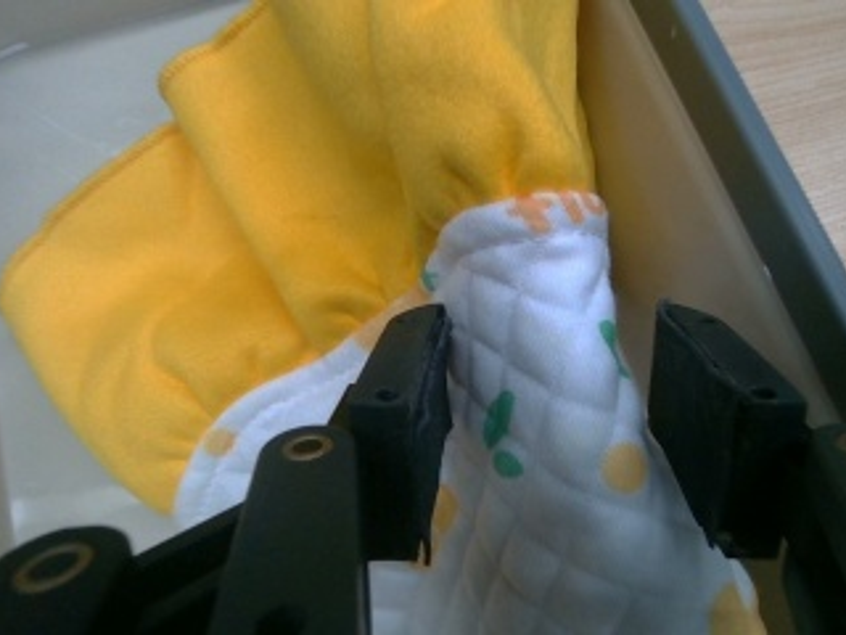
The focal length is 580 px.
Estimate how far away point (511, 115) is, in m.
0.08
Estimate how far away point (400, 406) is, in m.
0.07
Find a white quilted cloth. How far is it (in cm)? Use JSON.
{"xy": [572, 551], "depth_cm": 8.3}
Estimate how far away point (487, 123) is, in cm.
8.2
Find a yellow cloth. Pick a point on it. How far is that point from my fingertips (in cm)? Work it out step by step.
Where the fingertips would meet: pixel (541, 355), depth ≈ 11.4 cm
Yellow cloth: pixel (376, 115), depth ≈ 9.7 cm
Ahead = object depth − fingertip depth = 9.7 − 11.4 = -1.7 cm
Right of the fingertips ≈ -2.9 cm
Down from the fingertips ≈ -4.2 cm
Straight-line distance = √(ahead² + right² + down²) = √((-1.7)² + (-2.9)² + (-4.2)²) = 5.4 cm
